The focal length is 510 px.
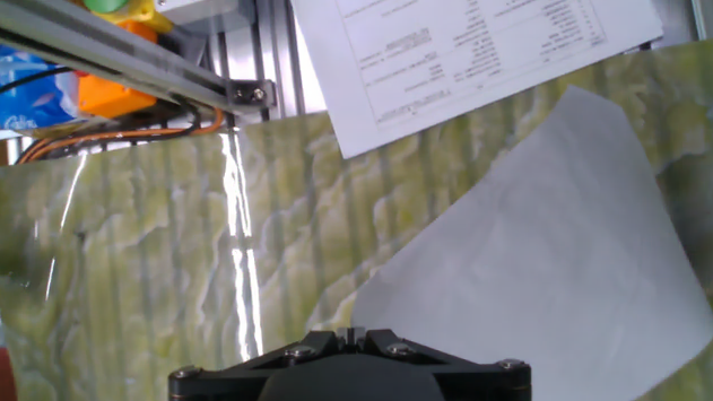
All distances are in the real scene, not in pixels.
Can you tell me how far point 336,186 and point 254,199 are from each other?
0.293ft

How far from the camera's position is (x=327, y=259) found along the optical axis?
50.3cm

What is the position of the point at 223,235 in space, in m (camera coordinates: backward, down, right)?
(-0.537, 0.037, -0.140)

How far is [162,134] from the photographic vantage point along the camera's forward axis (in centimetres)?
55.9

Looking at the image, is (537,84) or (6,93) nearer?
(537,84)

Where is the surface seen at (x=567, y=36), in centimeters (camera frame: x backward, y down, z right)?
(-45.3, -14.5, 18.8)

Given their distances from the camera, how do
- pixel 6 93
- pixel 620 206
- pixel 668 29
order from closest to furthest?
pixel 620 206 → pixel 668 29 → pixel 6 93

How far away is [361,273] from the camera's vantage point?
0.493 metres

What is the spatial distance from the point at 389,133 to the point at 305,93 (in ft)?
0.323

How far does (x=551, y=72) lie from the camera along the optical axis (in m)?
0.455

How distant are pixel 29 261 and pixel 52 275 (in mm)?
37

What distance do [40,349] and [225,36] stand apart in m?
0.416

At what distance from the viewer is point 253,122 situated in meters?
0.534

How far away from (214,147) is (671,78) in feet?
1.427

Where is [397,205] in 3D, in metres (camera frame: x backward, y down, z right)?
(-0.487, 0.004, 0.039)

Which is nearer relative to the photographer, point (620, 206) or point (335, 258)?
point (620, 206)

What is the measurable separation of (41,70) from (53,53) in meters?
0.239

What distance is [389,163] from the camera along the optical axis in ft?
1.612

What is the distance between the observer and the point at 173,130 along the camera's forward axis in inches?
21.87

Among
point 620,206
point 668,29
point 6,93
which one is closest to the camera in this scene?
point 620,206

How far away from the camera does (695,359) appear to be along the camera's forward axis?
412 mm

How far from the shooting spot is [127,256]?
56.7 cm

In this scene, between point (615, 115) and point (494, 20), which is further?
point (494, 20)
